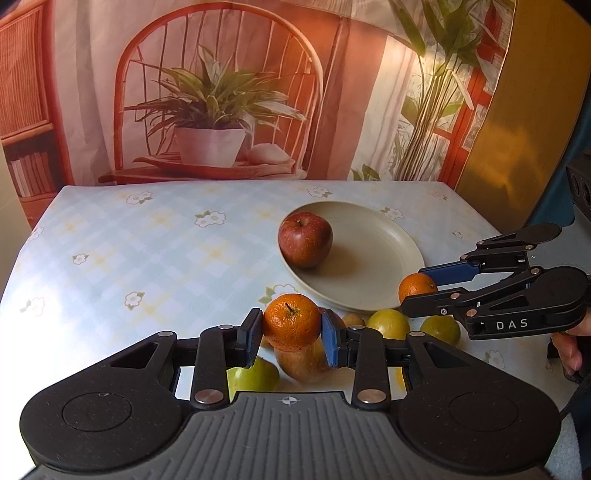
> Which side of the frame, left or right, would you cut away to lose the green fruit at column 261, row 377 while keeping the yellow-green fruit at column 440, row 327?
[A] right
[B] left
[B] left
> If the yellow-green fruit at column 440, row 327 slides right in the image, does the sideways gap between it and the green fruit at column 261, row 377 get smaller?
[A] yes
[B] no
[B] no
